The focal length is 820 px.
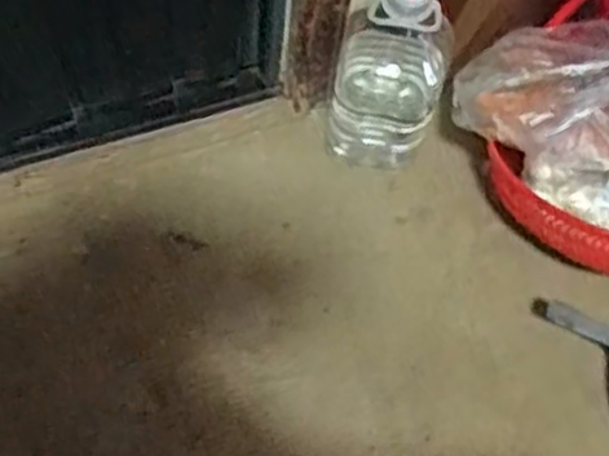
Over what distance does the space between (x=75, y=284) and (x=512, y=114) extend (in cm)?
51.2

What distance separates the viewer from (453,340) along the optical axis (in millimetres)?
923

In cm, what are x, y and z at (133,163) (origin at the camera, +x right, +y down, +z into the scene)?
(-20.4, -7.5, 97.5)

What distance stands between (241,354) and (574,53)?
466mm

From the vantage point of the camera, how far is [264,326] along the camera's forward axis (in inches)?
35.76

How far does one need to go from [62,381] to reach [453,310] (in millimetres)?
446

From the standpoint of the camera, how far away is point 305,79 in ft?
3.257

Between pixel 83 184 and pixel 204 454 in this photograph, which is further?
pixel 83 184

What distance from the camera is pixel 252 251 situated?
959mm

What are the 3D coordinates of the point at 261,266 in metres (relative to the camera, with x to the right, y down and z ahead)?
(-0.050, 0.046, 0.949)

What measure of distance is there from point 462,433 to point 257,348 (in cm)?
23.8

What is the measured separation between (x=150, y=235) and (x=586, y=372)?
20.16 inches

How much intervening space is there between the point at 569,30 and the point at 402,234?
277 mm

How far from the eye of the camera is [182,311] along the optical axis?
3.013ft

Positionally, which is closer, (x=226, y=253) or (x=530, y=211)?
(x=530, y=211)

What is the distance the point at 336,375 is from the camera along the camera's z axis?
883 mm

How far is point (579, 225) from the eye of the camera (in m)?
0.832

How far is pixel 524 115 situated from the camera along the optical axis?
2.869ft

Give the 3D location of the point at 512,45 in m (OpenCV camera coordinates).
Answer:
(0.213, -0.184, 0.882)

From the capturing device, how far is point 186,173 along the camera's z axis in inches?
38.85

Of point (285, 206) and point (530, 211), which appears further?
point (285, 206)
